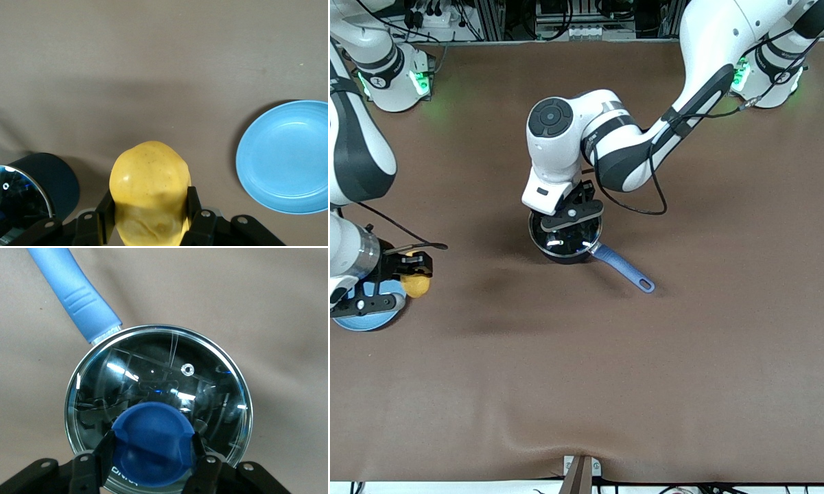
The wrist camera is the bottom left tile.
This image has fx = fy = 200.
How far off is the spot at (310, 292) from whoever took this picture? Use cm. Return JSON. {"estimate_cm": 25.3}
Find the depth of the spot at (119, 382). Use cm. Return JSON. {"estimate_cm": 17.5}
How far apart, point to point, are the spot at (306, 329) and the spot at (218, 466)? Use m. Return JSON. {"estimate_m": 0.243}
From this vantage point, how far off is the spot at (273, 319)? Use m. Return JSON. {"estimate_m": 0.258}
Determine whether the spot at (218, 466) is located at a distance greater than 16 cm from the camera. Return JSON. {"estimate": false}
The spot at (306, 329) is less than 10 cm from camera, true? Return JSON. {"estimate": false}
